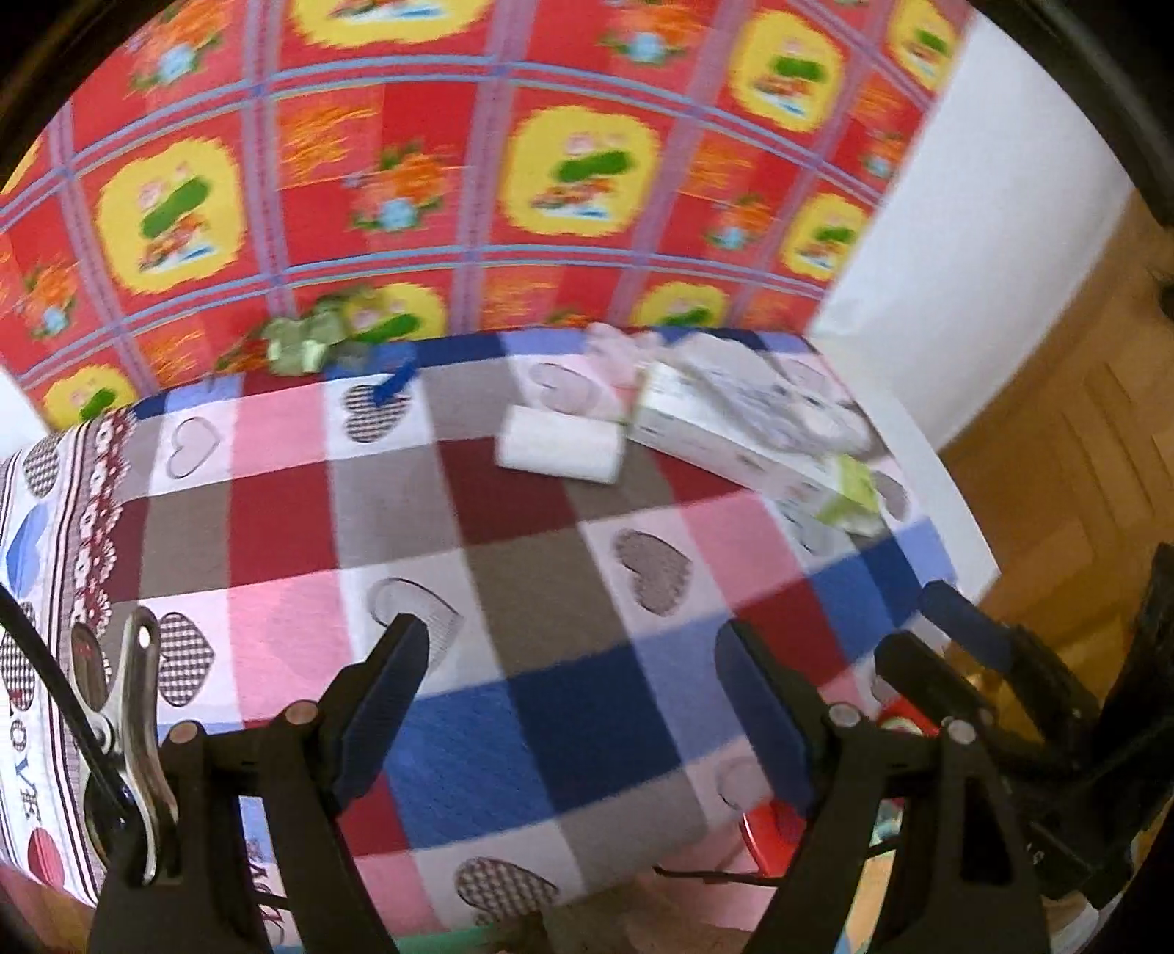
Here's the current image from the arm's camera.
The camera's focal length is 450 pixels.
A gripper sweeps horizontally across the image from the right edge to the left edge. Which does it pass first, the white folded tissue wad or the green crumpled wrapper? The white folded tissue wad
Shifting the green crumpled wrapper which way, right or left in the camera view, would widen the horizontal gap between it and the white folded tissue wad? Left
